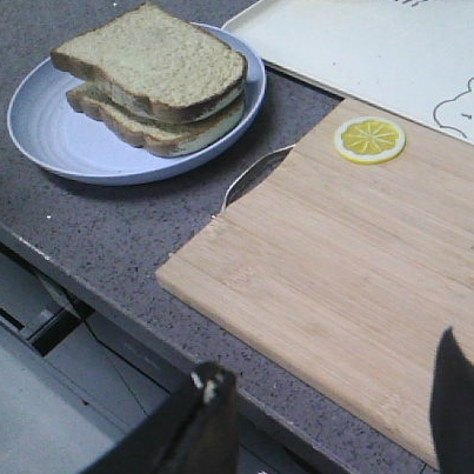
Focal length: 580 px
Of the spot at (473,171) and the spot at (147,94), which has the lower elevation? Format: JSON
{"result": "spot at (473,171)"}
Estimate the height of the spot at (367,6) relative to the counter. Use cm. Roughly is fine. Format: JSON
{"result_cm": 0}
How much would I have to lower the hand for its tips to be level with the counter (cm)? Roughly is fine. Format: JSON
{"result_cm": 22}
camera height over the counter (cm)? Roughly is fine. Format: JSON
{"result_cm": 33}
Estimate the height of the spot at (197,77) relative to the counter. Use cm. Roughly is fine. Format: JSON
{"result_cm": 5}
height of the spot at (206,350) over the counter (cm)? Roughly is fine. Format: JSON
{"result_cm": 0}
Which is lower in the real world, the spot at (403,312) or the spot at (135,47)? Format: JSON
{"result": "spot at (403,312)"}
